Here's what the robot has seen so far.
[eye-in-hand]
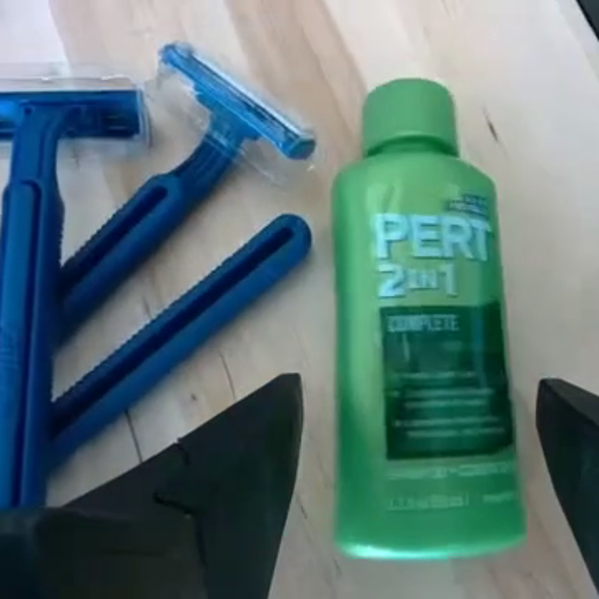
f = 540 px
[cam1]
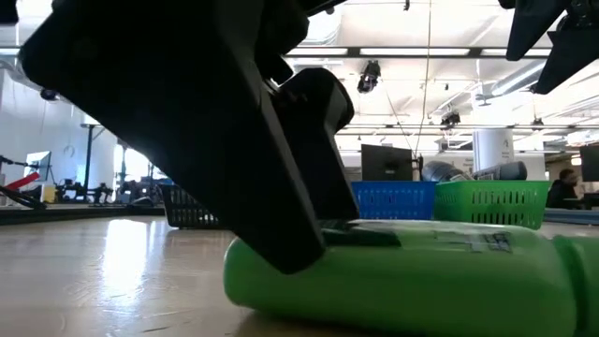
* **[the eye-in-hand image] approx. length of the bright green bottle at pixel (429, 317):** 10cm
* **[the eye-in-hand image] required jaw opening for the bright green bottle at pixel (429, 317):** 3cm
